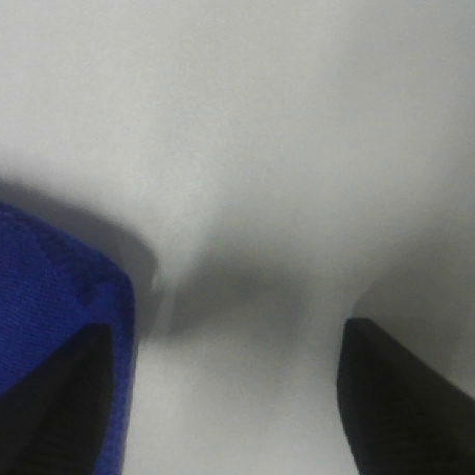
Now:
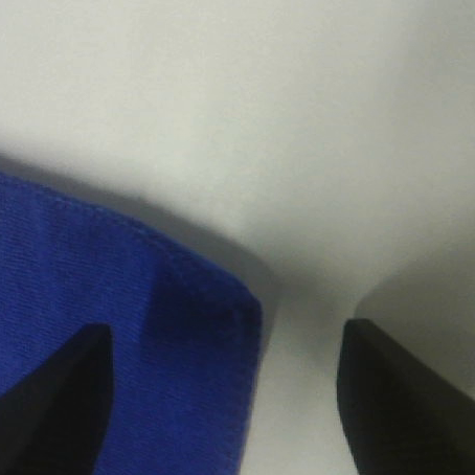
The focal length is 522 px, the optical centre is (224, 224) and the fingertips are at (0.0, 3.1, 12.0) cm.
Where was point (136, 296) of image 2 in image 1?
[16, 280]
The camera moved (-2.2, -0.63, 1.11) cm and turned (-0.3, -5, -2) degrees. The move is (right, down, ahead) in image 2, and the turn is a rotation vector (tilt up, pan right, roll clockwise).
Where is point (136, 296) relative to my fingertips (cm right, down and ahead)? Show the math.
Match in image 1: (16, 280)
Lens distortion: small
Without the rotation = (16, 280) rotated by (0.3, 5, 2) degrees = (66, 269)
Shift in x = 66 - 136 = -70 px
Pixels from centre = 66 - 224 = -158 px
Depth = (focal length · move right - pixels from centre · move ahead) / shift = (522 · (-2.2) - (-158) · 1.11) / (-70) = (-1148.4 - (-175.38)) / (-70) = -973.02 / (-70) = 13.9 cm
Right of the camera = (x - centre x) · depth / focal length = (136 - 224) · 13.9 / 522 = -2.3 cm
Down from the camera = (y - centre y) · depth / focal length = (296 - 224) · 13.9 / 522 = 1.9 cm
Offset = (right, down, depth) - fingertips = (-2.3, 1.9, 13.9) - (0.0, 3.1, 12.0) = (-2.3, -1.2, 1.9) cm
Between the fingers? no
